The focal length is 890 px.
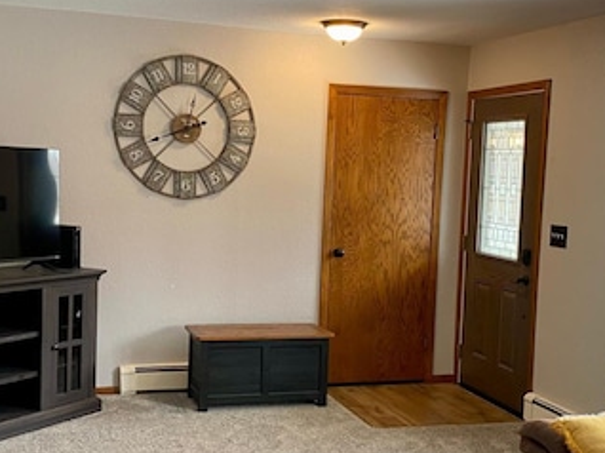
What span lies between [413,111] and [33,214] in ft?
8.76

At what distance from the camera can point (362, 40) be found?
6.11 meters

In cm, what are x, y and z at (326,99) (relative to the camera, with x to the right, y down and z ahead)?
(16, -85, 605)

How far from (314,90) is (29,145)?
73.9 inches

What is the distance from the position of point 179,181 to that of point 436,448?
2.32m

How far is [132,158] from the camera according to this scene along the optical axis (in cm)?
564

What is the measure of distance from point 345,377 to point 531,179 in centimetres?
189

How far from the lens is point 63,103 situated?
549 cm

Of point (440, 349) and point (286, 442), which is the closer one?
point (286, 442)

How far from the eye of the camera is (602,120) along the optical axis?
15.9ft

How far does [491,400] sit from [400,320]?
0.85 meters

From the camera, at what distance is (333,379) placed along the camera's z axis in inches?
245

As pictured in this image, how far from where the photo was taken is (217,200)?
231 inches

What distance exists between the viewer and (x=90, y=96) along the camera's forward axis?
5544mm

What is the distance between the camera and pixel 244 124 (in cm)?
586

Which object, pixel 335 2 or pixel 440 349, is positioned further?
pixel 440 349

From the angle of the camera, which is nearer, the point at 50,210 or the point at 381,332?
the point at 50,210

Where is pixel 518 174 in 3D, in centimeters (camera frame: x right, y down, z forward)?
(139, -33, 575)

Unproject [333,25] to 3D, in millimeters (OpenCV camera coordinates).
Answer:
(186, -1183, 5329)

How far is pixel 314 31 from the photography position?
587 centimetres

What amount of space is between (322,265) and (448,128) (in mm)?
1322
